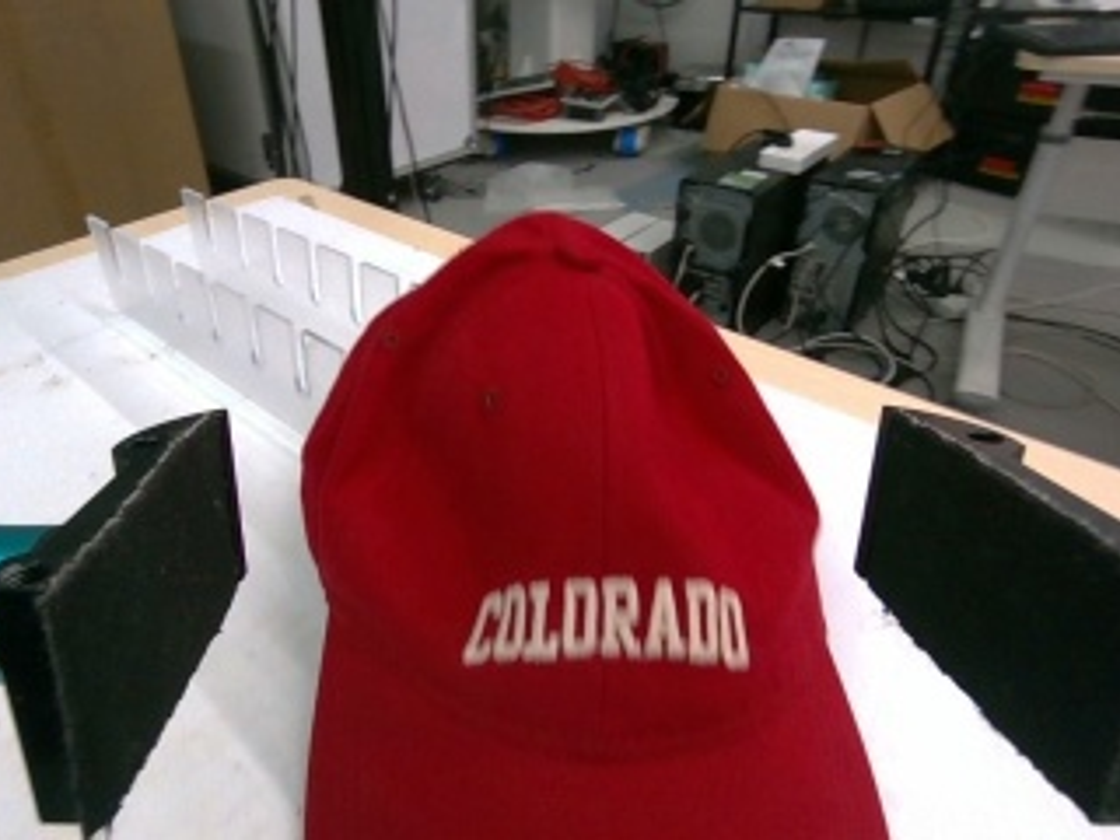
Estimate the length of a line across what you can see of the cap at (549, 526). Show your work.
Physical span ≈ 16.7 cm
Edges: (306, 526), (817, 526)
Span in the image = 817 − 306 = 511 px
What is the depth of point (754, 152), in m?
1.64
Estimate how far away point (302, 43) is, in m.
1.91
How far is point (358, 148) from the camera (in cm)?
151.8
